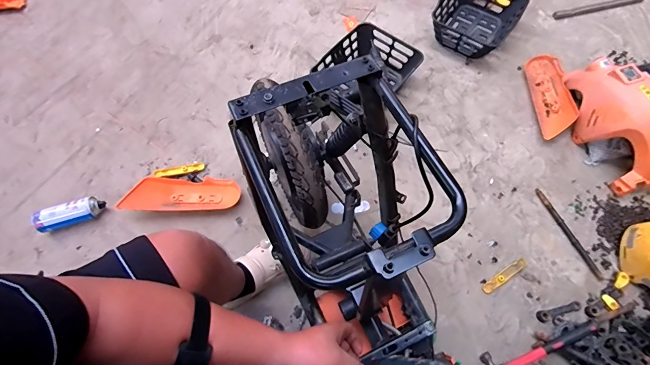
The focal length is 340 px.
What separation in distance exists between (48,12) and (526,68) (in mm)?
2062

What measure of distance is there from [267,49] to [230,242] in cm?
83.6

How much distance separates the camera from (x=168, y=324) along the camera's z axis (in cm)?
38.3

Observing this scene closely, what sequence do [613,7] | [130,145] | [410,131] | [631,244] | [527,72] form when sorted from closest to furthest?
[410,131] → [631,244] → [130,145] → [527,72] → [613,7]

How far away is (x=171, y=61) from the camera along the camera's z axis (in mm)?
1418

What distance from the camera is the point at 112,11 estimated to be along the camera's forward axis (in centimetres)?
150.6

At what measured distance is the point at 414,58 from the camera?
127.0 centimetres

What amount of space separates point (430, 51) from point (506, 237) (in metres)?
0.813

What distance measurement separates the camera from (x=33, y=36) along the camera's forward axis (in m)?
1.455

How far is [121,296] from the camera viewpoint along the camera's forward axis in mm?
365

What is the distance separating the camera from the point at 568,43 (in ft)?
4.729

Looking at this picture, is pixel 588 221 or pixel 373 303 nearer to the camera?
pixel 373 303

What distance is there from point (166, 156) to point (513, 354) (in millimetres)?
1223

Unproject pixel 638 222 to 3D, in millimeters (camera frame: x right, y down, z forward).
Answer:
(999, 126, 1096)

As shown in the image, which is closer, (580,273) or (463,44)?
(580,273)

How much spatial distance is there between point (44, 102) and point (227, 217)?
87.1 cm

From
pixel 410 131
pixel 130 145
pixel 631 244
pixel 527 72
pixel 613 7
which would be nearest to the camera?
pixel 410 131

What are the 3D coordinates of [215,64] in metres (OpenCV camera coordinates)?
(-0.450, -0.483, 1.413)

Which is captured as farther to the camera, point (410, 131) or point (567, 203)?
point (567, 203)

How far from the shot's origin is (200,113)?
50.76 inches

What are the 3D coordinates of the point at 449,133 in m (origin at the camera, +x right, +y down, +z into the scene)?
(0.444, -0.177, 1.232)

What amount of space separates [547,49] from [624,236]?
81.7 centimetres

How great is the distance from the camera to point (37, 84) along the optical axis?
1.327 metres
